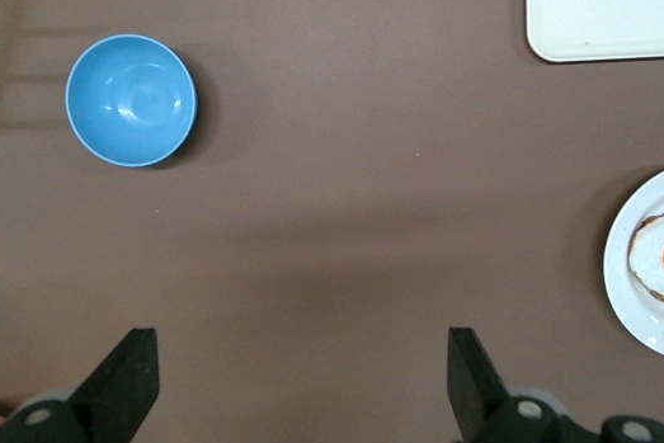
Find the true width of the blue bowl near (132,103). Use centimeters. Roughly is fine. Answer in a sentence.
To fit around the blue bowl near (132,103), the fingers should spread 13 cm.

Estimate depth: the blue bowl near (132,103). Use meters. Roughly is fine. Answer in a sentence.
In camera coordinates, the blue bowl near (132,103) has a depth of 0.54 m.

